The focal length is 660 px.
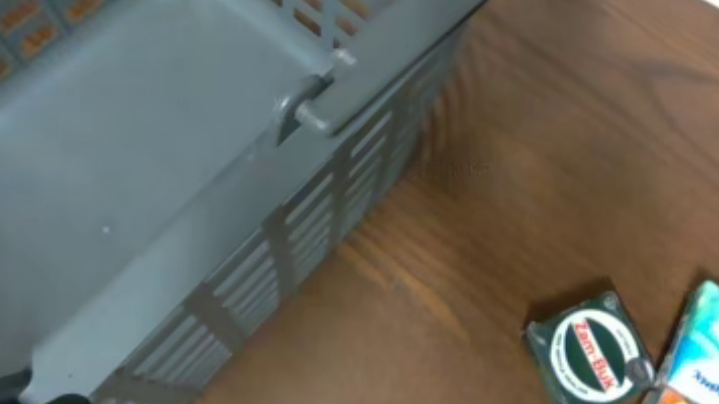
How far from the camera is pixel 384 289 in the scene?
42.8 cm

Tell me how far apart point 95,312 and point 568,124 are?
39.9 centimetres

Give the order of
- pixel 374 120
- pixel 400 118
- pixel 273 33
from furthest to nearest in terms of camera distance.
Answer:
pixel 273 33
pixel 400 118
pixel 374 120

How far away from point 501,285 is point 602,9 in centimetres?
25.0

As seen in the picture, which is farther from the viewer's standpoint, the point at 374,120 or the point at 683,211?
the point at 683,211

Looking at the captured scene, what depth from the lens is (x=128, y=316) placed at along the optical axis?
5.78 inches

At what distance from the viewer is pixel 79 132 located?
1.442ft

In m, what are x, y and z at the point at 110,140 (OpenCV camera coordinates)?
(-0.161, -0.040, 0.438)

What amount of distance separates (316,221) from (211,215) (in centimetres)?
13.2

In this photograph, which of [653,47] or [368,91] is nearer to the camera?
[368,91]

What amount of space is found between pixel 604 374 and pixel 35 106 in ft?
1.313

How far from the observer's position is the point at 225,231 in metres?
0.154

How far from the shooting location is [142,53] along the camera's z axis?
1.517 feet

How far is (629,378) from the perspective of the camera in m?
0.383

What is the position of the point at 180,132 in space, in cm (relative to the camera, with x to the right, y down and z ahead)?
(-11.7, -4.6, 44.3)

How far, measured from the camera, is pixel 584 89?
486mm

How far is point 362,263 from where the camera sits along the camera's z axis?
1.425ft

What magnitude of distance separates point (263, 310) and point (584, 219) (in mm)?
238

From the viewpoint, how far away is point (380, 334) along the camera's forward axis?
41.7 centimetres

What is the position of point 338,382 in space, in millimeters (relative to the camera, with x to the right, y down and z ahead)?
(-12, 111, 406)

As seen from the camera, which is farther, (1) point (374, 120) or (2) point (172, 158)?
(2) point (172, 158)

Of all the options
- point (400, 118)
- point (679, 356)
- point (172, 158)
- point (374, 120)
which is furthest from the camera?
point (172, 158)

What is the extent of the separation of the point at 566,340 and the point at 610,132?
0.169 m
